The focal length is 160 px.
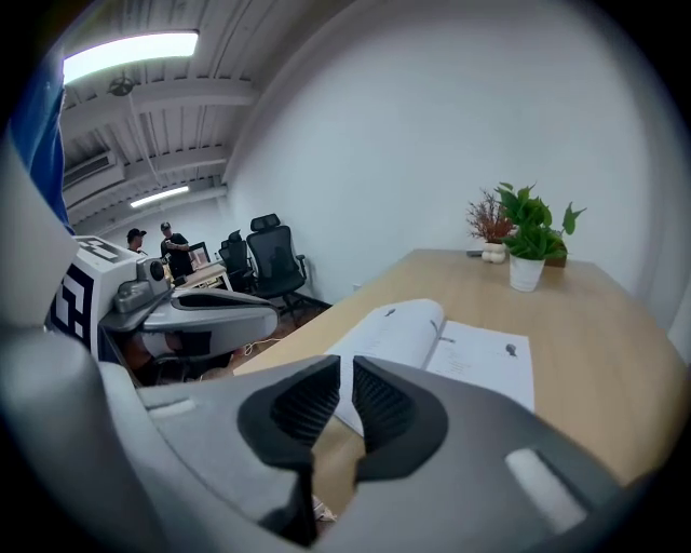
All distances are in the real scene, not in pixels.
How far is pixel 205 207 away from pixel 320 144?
4085 mm

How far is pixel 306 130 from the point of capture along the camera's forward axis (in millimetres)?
1122

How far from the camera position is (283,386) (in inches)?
2.42

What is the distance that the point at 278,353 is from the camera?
31.9 cm

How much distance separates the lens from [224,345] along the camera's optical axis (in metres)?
0.095

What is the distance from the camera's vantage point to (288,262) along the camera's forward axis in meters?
1.859

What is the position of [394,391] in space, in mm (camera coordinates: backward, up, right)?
(-64, -54, 22)

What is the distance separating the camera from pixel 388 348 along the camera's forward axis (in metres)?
0.244

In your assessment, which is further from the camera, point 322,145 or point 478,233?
point 322,145

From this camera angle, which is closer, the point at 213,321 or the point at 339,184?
the point at 213,321

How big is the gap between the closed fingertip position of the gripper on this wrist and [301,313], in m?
1.948

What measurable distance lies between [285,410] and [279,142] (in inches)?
83.41

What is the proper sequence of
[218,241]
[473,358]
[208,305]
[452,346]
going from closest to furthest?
[208,305], [473,358], [452,346], [218,241]

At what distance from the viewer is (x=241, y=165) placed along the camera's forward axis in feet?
7.182

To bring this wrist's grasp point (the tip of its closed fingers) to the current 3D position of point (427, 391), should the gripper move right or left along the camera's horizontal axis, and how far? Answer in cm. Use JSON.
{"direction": "right", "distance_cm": 4.1}

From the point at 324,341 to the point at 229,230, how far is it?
185.70 inches

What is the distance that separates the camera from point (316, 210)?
141.7 cm

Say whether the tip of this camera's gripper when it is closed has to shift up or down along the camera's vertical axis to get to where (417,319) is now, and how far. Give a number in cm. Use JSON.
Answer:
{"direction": "down", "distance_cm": 2.9}

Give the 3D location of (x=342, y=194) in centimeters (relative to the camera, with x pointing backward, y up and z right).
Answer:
(-116.8, 60.8, -3.1)

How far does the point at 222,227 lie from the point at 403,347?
492.7 centimetres

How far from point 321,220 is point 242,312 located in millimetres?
1429

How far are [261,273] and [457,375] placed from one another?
6.487 ft

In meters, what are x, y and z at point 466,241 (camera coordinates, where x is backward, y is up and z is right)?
(-0.742, 0.176, 0.638)

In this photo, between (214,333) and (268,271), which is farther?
(268,271)

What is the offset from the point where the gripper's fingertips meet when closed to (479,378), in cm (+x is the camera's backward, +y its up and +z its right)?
(-6.1, -9.4, 19.4)

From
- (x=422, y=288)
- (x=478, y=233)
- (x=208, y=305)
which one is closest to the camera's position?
(x=208, y=305)

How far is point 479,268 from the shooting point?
0.522 meters
